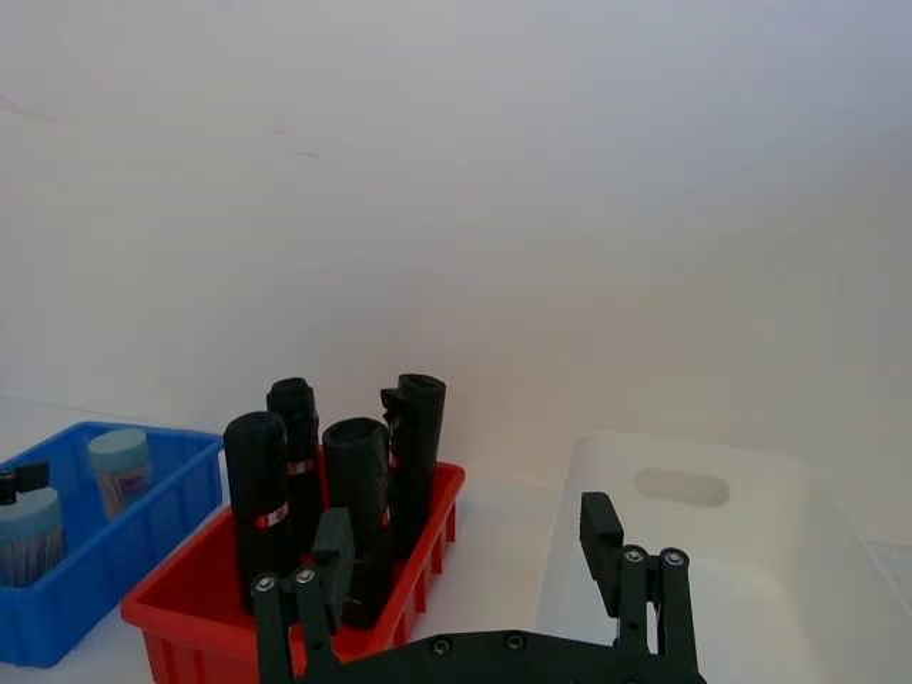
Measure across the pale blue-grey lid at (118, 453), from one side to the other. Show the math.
True size ≈ 3.9 cm
Edges: (114, 430), (122, 469)
Size in pixels = √((122 - 114)² + (469 - 430)²) = 40 px
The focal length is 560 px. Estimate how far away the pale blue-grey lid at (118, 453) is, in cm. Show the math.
Depth = focal length · true size / size in pixels = 560 · 3.9 / 40 = 54.6 cm
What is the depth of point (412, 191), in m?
0.547
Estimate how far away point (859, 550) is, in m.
0.355
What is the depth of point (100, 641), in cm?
42.0
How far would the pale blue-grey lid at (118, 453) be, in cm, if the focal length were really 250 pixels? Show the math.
Depth = focal length · true size / size in pixels = 250 · 3.9 / 40 = 24.4 cm
